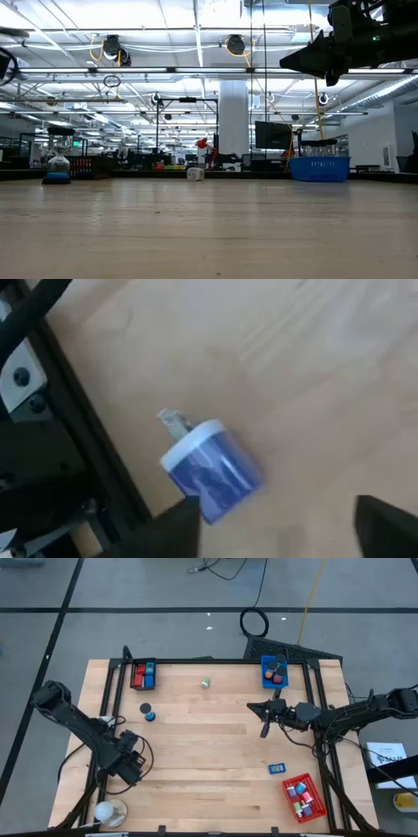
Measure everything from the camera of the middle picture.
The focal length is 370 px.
* **the black frame rail located at x=93, y=463 separation from fingertips:** 3 inches
* **tool tip to the small blue-and-white block located at x=209, y=471:** 2 inches
